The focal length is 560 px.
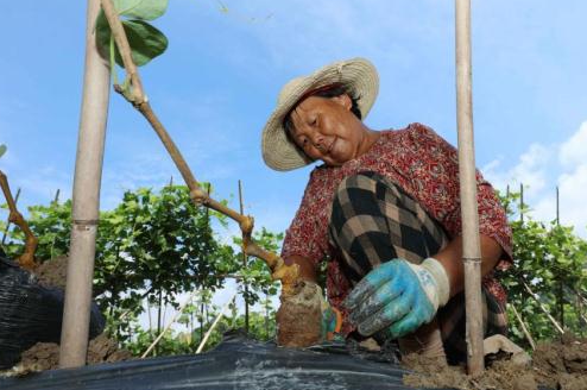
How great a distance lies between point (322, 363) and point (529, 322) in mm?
3594

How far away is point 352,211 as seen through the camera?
1722 mm

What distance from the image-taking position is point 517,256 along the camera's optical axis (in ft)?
12.9

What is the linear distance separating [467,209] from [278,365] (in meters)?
0.50

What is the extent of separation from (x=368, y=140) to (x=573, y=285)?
9.12 ft

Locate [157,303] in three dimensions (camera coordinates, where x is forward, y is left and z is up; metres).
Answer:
(4.15, 0.99, -0.79)

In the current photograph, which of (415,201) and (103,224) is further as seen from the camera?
(103,224)

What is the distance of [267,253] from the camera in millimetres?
1149

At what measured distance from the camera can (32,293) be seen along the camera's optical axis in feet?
5.70

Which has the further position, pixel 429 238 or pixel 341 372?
pixel 429 238

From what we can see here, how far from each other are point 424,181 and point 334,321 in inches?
24.3

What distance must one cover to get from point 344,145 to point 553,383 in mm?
1181

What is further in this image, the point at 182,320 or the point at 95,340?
the point at 182,320

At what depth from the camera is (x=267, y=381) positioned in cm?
96

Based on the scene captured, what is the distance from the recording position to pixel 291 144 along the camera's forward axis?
2.43 metres

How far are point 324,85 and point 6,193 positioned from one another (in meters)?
1.20

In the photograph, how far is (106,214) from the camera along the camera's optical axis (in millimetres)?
3644

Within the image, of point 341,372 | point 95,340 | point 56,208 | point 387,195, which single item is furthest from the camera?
point 56,208

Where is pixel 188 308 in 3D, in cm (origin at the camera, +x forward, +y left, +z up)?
(419, 77, -83)

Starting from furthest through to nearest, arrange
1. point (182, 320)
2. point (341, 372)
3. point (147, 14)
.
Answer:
1. point (182, 320)
2. point (147, 14)
3. point (341, 372)

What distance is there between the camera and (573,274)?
402 cm

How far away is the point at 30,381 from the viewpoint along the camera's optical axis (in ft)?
3.97

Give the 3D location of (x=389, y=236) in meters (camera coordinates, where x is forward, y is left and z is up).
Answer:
(1.67, -0.29, -0.12)
